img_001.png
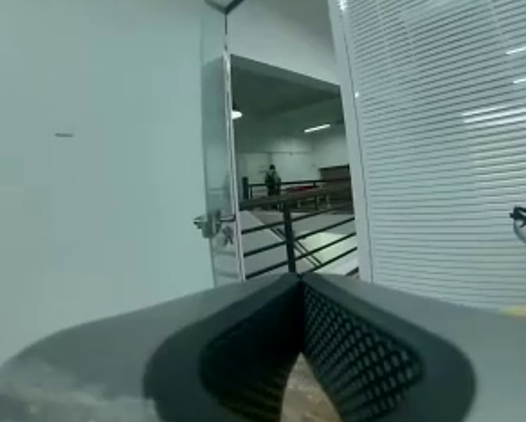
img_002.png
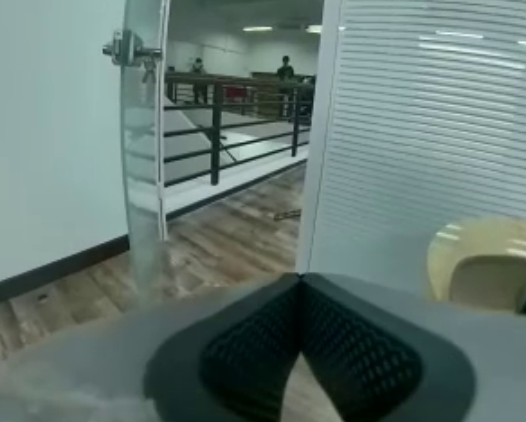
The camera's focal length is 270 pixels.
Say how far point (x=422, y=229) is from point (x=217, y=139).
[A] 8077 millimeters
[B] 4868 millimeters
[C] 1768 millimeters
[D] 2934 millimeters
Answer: C
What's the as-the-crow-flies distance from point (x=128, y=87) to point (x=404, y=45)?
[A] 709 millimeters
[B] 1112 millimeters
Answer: A
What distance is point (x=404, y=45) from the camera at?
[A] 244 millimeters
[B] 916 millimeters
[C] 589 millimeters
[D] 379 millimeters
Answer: C
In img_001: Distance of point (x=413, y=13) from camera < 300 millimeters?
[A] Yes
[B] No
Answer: B
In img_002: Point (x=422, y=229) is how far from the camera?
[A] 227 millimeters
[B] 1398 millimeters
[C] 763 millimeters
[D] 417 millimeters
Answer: C
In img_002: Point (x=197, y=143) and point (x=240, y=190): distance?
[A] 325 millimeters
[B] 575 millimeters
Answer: B
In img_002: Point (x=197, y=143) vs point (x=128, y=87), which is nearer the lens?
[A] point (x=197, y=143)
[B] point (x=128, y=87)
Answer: B
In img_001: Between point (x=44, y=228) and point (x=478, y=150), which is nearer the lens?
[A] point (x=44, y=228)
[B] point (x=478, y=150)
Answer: B
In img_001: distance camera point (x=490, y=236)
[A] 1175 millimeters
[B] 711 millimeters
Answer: B
